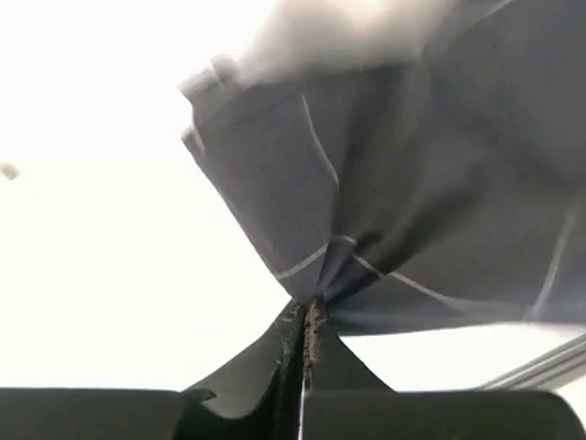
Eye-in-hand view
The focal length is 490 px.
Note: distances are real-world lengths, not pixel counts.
Measure the straight-line distance from pixel x=459, y=31 to pixel x=253, y=41. Round it. Reply in plain English.
Around 0.11 m.

Is it the case that pixel x=21, y=275 is closer to the camera than pixel x=234, y=29? (Y/N)
N

depth from camera for pixel x=105, y=87
Round it. Reply in plain English.
The camera is 0.28 m from pixel x=105, y=87.

Does pixel x=164, y=315 lie farther from the camera than pixel x=58, y=32? (Y/N)
Y

distance from camera to pixel x=253, y=41? Round it. Reply in plain English.
Approximately 0.27 m.

Calculate the distance from pixel x=21, y=275 to pixel x=58, y=32. Round it. Reply in plain English.
About 0.16 m, straight-line.

What's the straight distance from pixel x=234, y=29 over to pixel x=105, y=87? Round it. Reply in plain English.
Estimated: 0.08 m.

What distance is pixel x=459, y=31 from the camera at? Round it. Reply in plain English.
I'd estimate 0.25 m.

